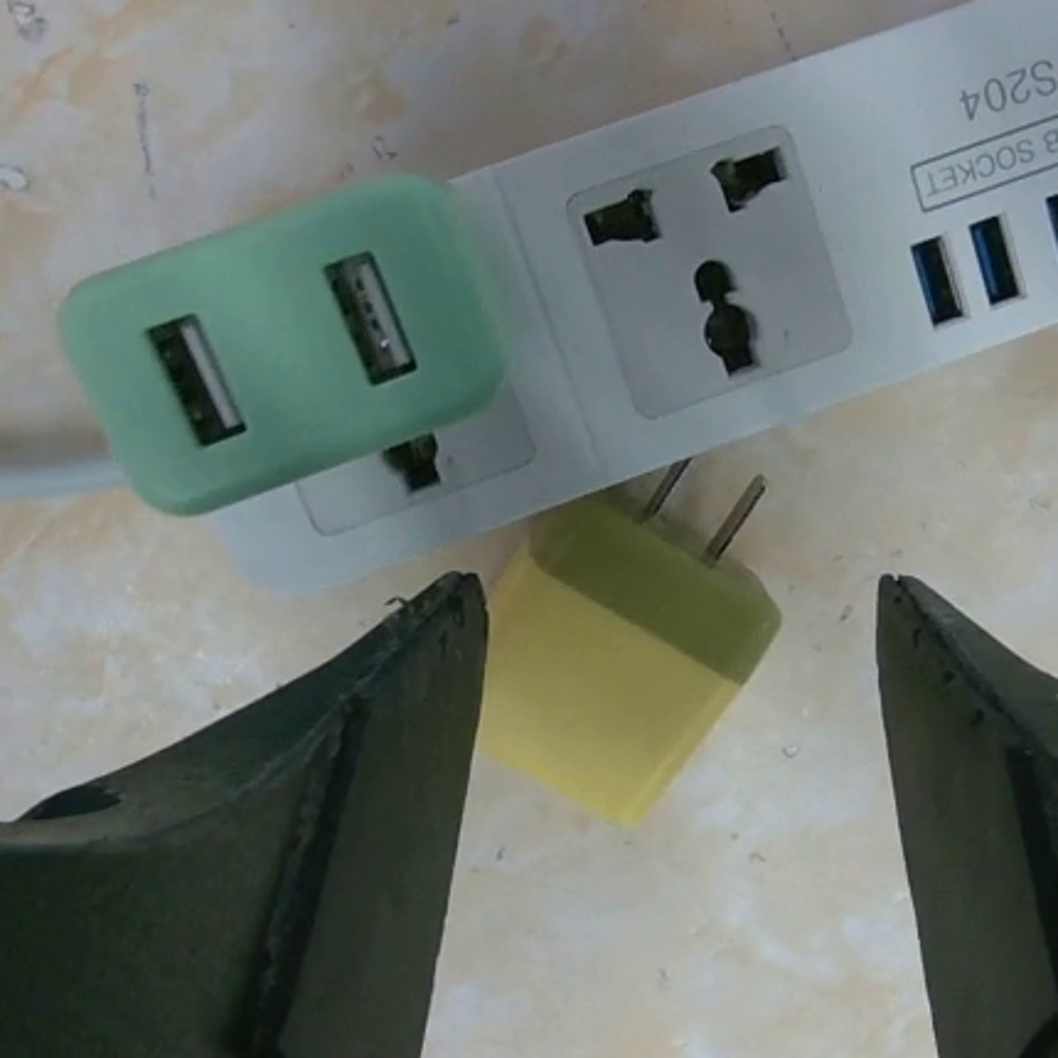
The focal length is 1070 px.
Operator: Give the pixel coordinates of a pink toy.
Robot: not in the image
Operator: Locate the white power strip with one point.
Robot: (997, 151)
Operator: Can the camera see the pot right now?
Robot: no
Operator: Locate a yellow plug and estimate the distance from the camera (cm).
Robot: (628, 653), 16.5 cm
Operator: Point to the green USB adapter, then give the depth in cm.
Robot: (284, 348), 10.3 cm
